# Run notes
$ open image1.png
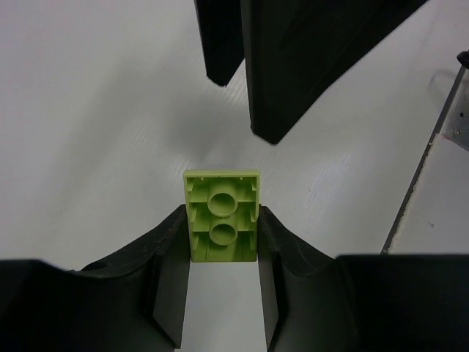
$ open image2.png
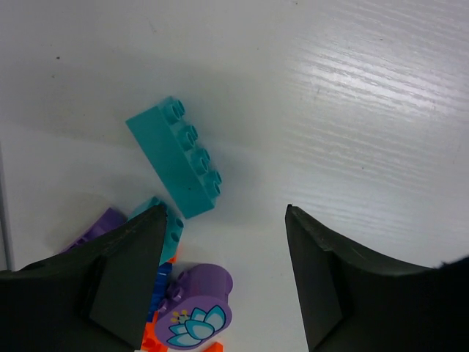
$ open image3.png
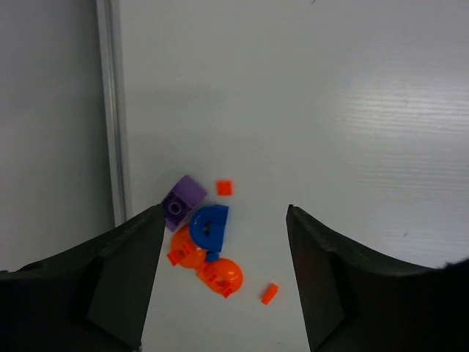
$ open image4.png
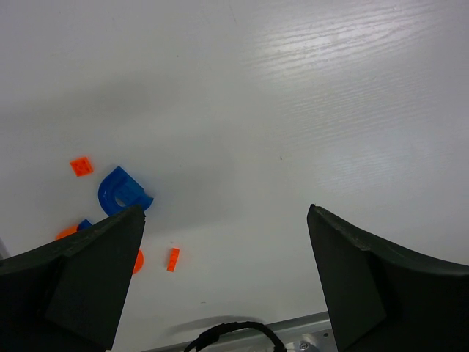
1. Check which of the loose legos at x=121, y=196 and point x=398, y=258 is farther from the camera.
The loose legos at x=121, y=196, it's more distant.
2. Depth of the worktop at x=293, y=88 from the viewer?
About 263 millimeters.
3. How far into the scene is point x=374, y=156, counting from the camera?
289 millimeters, roughly.
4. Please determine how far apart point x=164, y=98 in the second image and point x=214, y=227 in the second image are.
93 millimeters or so.
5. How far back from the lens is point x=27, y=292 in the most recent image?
I'd estimate 69 millimeters.
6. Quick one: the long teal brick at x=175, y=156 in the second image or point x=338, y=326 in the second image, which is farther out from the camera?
It would be the long teal brick at x=175, y=156 in the second image.
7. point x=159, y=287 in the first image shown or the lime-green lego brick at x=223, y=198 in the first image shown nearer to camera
The nearer one is point x=159, y=287 in the first image shown.
